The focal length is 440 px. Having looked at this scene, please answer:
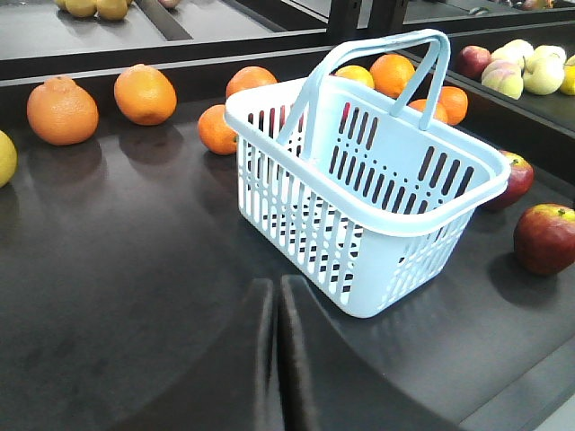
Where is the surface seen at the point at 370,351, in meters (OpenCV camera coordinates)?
(0.091, 0.147, 0.430)

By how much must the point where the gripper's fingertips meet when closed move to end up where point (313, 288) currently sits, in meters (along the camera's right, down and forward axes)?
(0.041, 0.068, 0.362)

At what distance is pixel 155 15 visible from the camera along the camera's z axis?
1.184 metres

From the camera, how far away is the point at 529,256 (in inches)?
20.67

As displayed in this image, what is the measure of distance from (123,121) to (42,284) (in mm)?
366

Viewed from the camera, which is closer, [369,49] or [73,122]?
[369,49]

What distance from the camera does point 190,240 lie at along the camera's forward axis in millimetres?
533

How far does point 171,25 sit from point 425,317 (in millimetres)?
935

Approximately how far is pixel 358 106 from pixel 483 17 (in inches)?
39.47

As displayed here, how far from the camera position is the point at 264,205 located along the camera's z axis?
523 mm

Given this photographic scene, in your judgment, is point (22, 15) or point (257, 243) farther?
point (22, 15)

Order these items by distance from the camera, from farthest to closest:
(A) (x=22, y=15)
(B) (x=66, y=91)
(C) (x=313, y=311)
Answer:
(A) (x=22, y=15) > (B) (x=66, y=91) > (C) (x=313, y=311)

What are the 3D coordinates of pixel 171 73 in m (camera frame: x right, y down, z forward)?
(-0.180, -0.215, 0.785)

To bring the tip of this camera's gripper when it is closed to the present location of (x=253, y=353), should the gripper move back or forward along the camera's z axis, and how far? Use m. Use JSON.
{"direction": "back", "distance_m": 0.040}

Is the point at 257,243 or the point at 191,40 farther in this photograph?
the point at 191,40

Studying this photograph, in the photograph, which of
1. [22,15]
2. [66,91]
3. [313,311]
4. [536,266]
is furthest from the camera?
[22,15]

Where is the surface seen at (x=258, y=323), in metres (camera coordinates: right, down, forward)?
(-0.003, 0.026, 0.092)

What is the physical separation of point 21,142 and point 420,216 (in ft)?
1.931

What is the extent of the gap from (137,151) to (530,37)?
1234 mm

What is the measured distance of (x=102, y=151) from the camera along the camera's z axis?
0.674 meters

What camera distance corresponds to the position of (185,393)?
6.8 centimetres

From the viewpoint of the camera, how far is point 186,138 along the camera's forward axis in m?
0.728

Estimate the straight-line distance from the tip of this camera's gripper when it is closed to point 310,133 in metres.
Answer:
0.293

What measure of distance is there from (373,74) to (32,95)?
60.3 centimetres

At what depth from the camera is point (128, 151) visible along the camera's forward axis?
0.681m

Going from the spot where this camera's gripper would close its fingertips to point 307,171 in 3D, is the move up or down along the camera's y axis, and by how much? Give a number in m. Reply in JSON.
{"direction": "up", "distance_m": 0.053}

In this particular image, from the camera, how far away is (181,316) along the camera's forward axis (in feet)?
1.454
